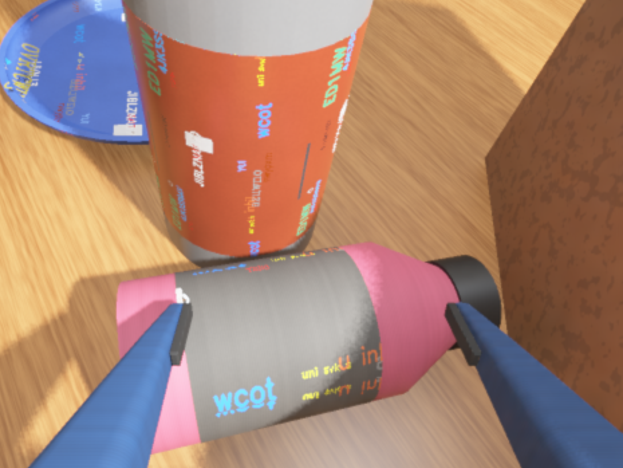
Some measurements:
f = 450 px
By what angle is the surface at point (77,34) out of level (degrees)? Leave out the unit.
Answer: 0
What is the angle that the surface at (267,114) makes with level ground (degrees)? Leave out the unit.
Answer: 90
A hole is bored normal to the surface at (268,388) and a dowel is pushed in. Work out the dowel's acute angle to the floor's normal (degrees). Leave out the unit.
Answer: 51
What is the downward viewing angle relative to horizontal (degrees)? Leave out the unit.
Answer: 53
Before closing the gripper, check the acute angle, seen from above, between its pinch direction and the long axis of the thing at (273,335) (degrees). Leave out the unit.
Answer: 14
